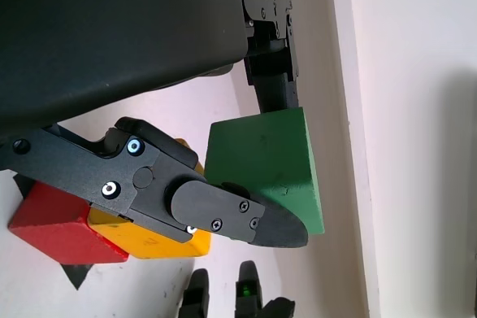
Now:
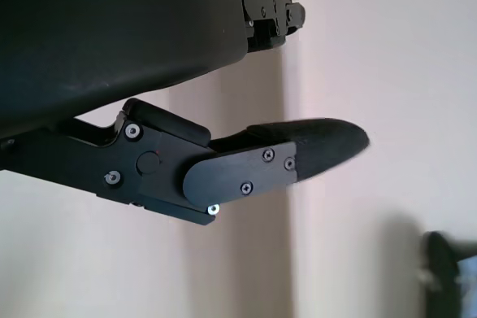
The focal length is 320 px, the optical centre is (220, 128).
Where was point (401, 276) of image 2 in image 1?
[458, 133]
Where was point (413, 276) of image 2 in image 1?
[471, 133]
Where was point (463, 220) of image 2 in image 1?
out of view
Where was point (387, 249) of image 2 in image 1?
[444, 107]
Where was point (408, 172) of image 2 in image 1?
[473, 22]
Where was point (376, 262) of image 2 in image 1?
[432, 120]
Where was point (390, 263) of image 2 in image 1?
[447, 121]
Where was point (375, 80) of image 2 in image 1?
out of view
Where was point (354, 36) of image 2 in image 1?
out of view
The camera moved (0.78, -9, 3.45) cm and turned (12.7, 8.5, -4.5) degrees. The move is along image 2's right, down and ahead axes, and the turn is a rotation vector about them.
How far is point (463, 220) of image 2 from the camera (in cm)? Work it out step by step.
Match in image 1: out of view, so can't triangulate
Depth ~ 52.2 cm
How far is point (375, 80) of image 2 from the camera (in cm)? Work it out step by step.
Match in image 1: out of view, so can't triangulate
Depth ~ 48.6 cm
